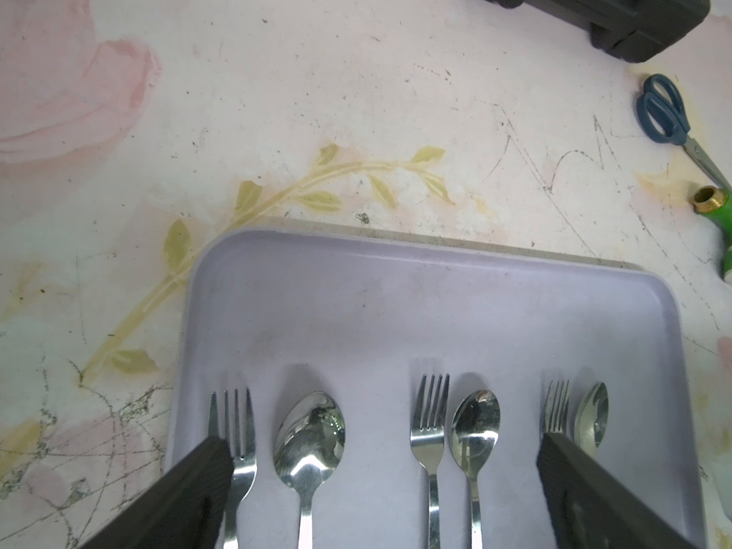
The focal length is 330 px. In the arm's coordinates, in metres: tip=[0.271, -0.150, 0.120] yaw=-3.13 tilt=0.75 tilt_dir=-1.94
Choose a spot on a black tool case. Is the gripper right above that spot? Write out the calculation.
Black tool case: pixel (630, 17)
Spot straight below the gripper: (334, 407)
Gap right in the picture: about 0.238 m
Gap up in the picture: about 0.286 m
Picture right, in the arm's axes = (cos(yaw), sin(yaw)) = (cos(-3.13), sin(-3.13)) = (-1.000, -0.012)
Picture up, in the arm's axes = (-sin(yaw), cos(yaw)) = (0.012, -1.000)
Move = gap right * picture right + gap up * picture up = 0.238 * (-1.000, -0.012) + 0.286 * (0.012, -1.000) = (-0.235, -0.289) m
New position = tip + move = (0.271, -0.150) + (-0.235, -0.289) = (0.036, -0.439) m
Length of the move = sqrt((-0.235)^2 + (-0.289)^2) = 0.372 m
Lined up (within 0.02 m)? 0.372 >= 0.02, so no
